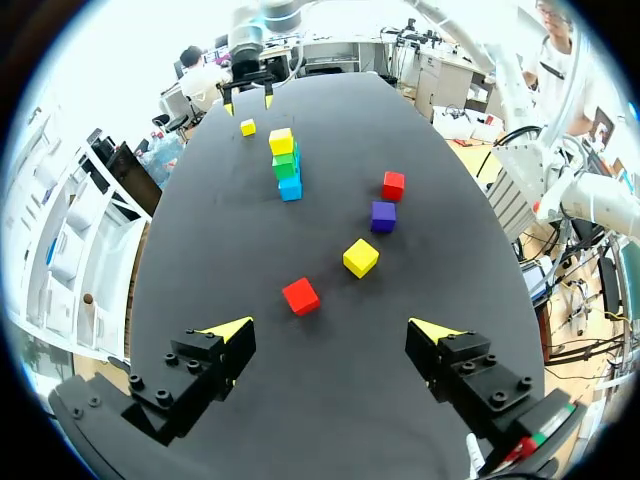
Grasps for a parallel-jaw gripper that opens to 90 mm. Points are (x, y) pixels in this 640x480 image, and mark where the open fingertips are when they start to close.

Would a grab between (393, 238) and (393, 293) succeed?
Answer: No

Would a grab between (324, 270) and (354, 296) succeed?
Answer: No

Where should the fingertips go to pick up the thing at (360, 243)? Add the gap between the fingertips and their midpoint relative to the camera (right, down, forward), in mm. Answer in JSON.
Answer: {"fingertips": [[357, 290], [361, 236]], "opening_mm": 75, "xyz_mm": [38, 21, 260]}

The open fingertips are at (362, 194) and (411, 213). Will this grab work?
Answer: No

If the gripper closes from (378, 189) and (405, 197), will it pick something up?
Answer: Yes

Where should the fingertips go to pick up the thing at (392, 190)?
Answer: [[376, 187], [407, 192]]

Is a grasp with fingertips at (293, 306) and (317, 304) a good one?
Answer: No

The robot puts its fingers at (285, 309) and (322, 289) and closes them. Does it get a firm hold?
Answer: Yes

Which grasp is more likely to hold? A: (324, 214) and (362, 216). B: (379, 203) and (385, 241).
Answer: B

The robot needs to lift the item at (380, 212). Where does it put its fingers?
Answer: [[362, 219], [399, 221]]

